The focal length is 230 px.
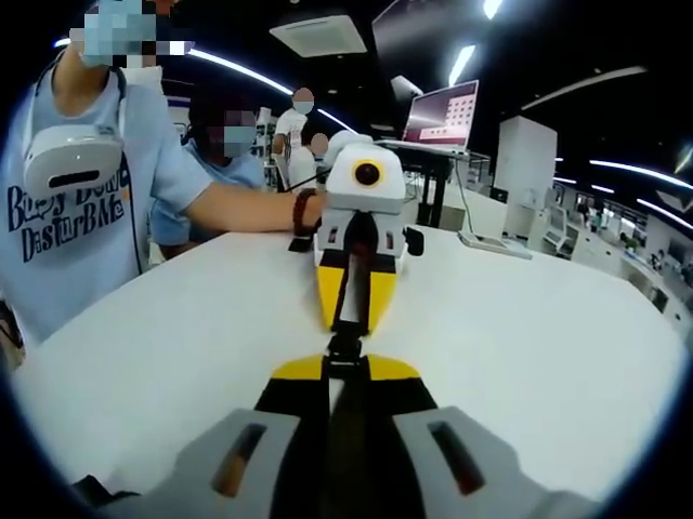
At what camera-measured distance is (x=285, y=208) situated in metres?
0.33

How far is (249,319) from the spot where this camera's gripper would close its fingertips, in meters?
0.09

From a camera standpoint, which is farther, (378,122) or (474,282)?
(378,122)

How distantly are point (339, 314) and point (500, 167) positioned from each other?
494.8cm

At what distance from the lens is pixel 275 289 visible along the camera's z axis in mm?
199

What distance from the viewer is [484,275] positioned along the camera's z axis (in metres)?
0.26

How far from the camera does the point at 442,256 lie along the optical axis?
308 millimetres

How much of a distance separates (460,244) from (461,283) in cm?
16.1

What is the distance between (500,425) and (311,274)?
21.0 cm

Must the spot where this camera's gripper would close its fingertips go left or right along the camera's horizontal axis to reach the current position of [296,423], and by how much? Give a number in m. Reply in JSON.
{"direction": "left", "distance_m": 0.027}

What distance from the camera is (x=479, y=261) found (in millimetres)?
306

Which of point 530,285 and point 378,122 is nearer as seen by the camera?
point 530,285

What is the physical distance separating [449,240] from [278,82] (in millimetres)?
4610

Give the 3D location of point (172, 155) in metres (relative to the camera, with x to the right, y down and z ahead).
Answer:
(-0.275, -0.168, 0.257)

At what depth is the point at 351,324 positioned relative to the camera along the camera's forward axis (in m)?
0.15

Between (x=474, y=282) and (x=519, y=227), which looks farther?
(x=519, y=227)

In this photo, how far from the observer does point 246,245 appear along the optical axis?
0.936 ft

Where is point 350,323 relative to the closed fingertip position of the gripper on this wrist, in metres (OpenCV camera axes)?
(-0.008, -0.011, 0.029)

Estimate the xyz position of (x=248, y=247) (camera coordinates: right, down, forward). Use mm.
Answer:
(-128, -18, 281)

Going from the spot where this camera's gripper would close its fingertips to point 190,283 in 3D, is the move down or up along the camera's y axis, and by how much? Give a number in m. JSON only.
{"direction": "up", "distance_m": 0.032}

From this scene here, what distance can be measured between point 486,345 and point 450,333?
0.03 m

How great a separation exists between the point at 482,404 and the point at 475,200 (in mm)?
1922

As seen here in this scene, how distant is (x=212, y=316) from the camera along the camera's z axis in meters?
0.15

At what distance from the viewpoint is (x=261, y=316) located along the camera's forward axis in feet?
0.54

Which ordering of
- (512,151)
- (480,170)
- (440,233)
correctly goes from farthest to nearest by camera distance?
(480,170), (512,151), (440,233)

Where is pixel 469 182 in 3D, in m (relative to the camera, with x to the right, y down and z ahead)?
(2.727, -1.739, 4.340)

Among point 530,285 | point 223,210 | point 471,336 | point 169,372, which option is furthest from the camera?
point 223,210
